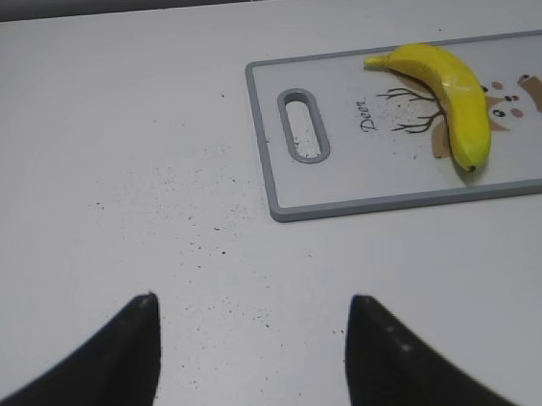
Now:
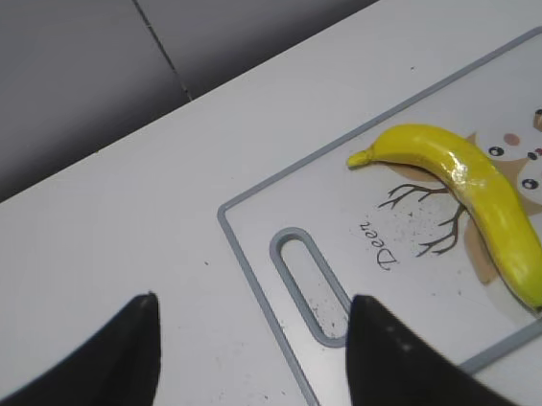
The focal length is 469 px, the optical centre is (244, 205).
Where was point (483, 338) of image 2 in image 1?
[420, 186]
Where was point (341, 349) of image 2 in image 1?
[308, 165]
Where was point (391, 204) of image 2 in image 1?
[387, 96]
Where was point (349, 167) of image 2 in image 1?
[364, 66]
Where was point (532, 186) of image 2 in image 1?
[500, 115]
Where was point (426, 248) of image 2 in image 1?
[401, 127]
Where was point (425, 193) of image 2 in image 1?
[416, 97]
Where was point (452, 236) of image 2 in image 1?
[425, 126]
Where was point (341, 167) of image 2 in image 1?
[358, 66]
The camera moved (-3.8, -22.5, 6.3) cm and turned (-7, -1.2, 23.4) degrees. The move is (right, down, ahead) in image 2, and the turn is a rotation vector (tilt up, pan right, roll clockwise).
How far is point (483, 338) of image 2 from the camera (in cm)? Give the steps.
Same point in image 1: (420, 186)
Lens distortion: small
Corrected for the turn = (420, 186) rotated by (7, 1.2, -23.4) degrees = (401, 56)
Parallax in y = 56 - 338 = -282 px
Pixels from centre = 56 - 205 = -149 px
Depth = (focal length × move down - pixels from centre × move ahead) / parallax = (469 × (-22.5) - (-149) × 6.3) / (-282) = (-10552.5 - (-938.7)) / (-282) = -9613.8 / (-282) = 34.1 cm
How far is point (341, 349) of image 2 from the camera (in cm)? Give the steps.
Same point in image 1: (308, 165)
Lens distortion: small
Corrected for the turn = (308, 165) rotated by (7, 1.2, -23.4) degrees = (286, 83)
Parallax in y = 83 - 349 = -266 px
Pixels from centre = 83 - 205 = -122 px
Depth = (focal length × move down - pixels from centre × move ahead) / parallax = (469 × (-22.5) - (-122) × 6.3) / (-266) = (-10552.5 - (-768.6)) / (-266) = -9783.9 / (-266) = 36.8 cm
